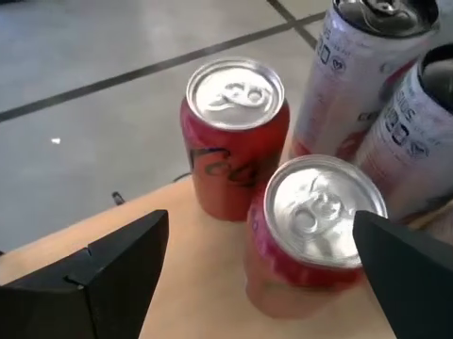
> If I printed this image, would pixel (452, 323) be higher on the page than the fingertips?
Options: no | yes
no
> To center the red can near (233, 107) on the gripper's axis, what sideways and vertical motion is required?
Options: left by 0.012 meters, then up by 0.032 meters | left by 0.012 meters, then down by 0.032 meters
left by 0.012 meters, then up by 0.032 meters
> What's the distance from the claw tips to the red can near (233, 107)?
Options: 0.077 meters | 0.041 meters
0.077 meters
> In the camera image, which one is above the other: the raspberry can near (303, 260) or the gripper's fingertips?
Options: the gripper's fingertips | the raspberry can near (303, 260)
the gripper's fingertips
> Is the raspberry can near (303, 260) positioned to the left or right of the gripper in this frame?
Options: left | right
right
